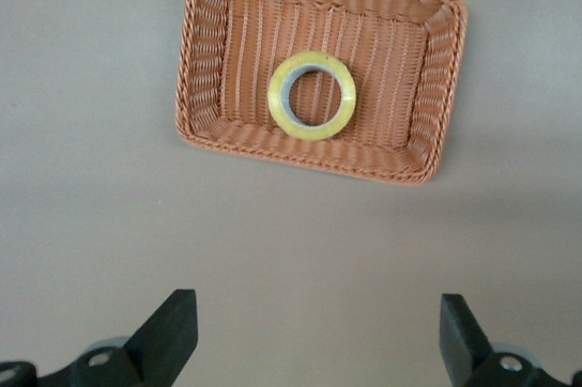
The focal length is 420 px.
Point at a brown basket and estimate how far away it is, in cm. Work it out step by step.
Pixel: (258, 10)
Opposite edges: (182, 42), (453, 92)
Span in pixels = sqrt((453 - 182)^2 + (92 - 42)^2) = 276 px
Real span: about 34.4 cm
Distance from the camera = focal length * real span / span in pixels = 420 * 34.4 / 276 = 52.3 cm
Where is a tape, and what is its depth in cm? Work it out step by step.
Pixel: (303, 63)
Opposite edges: (267, 95), (355, 95)
Span in pixels = 355 - 267 = 88 px
Real span: about 11.2 cm
Distance from the camera = focal length * real span / span in pixels = 420 * 11.2 / 88 = 53.5 cm
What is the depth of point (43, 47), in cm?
57.4
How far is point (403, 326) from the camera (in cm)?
63.5
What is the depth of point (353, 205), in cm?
60.5
